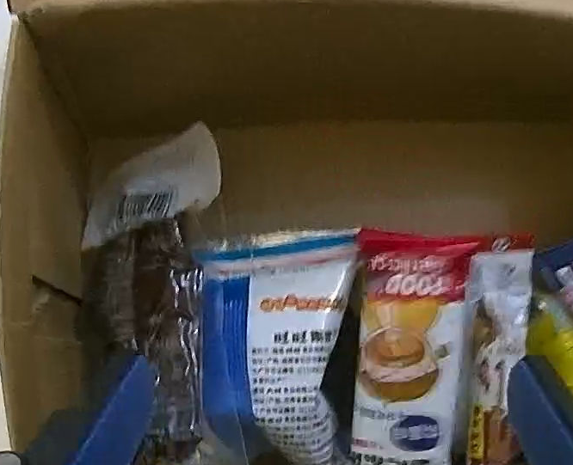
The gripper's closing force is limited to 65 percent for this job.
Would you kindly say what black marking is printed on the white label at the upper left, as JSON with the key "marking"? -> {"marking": "barcode"}
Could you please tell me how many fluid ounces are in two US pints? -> 32 fluid ounces
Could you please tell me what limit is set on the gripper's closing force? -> 65 percent
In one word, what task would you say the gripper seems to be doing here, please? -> Picking
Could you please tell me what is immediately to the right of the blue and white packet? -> A red and white packet with a burger picture
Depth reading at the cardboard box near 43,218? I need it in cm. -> about 17cm
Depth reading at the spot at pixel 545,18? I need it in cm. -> about 18cm
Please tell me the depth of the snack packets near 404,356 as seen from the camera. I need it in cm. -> about 18cm
